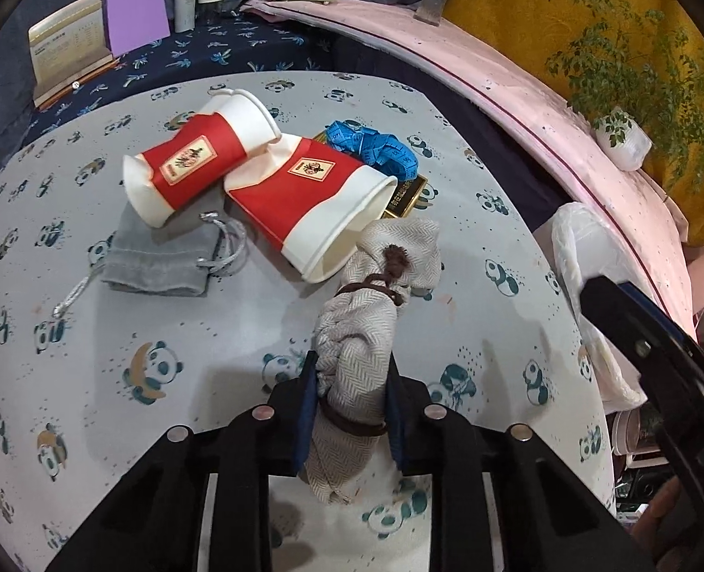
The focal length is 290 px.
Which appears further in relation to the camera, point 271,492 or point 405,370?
point 405,370

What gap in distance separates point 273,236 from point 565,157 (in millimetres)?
393

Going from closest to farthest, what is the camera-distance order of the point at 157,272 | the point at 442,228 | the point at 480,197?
the point at 157,272 < the point at 442,228 < the point at 480,197

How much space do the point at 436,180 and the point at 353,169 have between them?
106mm

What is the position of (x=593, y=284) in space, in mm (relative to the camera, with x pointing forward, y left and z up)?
(85, -96, 0)

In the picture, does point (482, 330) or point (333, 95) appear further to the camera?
point (333, 95)

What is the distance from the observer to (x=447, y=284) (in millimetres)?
175

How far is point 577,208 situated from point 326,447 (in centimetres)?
34.8

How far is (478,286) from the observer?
18.1 cm

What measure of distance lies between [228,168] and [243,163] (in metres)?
0.02

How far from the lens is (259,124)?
0.405 ft

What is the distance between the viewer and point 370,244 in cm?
13.0

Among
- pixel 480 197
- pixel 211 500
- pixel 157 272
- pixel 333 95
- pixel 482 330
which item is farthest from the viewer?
pixel 333 95

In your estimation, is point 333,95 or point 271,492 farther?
point 333,95

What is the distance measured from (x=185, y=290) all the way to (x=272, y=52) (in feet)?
1.89

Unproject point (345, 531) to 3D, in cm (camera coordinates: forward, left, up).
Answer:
(10.1, 0.3, -11.8)

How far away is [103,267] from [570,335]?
33.8 centimetres

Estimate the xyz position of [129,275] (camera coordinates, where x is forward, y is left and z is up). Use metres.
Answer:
(0.124, 0.122, 0.005)

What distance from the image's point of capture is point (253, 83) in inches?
9.84

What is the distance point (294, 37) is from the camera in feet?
1.48

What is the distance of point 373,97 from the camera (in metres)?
0.28

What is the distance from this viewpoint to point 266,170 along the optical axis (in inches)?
6.13

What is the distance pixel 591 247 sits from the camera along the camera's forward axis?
30.2 centimetres
